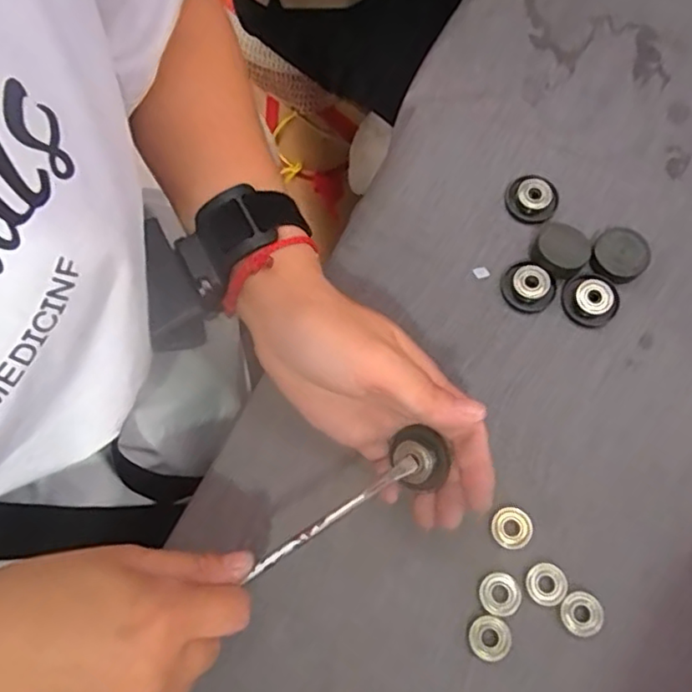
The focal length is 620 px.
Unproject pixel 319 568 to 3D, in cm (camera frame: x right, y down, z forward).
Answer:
(-1.4, 11.9, 32.8)

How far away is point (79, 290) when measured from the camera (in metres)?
0.236

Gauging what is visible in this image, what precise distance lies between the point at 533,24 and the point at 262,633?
0.442 metres

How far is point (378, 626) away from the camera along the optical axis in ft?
1.059

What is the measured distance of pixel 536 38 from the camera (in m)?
0.445

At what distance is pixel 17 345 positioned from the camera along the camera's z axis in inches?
8.94

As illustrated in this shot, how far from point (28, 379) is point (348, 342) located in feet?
0.418

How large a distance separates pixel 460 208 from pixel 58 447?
0.883 feet

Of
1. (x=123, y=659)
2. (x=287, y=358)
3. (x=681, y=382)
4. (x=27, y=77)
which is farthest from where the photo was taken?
(x=681, y=382)

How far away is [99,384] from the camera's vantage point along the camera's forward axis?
274 mm

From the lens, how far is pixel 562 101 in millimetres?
428

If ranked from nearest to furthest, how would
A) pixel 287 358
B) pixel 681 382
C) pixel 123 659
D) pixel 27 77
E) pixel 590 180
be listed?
pixel 27 77 < pixel 123 659 < pixel 287 358 < pixel 681 382 < pixel 590 180

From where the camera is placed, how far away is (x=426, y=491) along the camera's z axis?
0.304 metres

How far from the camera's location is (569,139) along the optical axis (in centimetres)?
41.2

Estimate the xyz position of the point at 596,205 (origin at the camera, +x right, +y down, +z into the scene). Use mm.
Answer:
(157, -88, 385)

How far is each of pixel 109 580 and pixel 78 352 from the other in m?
0.092

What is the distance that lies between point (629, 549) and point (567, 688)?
7.7cm

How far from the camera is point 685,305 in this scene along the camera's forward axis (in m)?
0.367

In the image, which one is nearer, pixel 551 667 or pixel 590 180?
pixel 551 667

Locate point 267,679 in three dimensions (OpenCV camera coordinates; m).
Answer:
(-0.041, 0.172, 0.318)

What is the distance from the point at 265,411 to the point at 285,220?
0.352 ft

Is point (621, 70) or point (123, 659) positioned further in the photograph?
point (621, 70)

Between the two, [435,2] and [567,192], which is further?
[435,2]
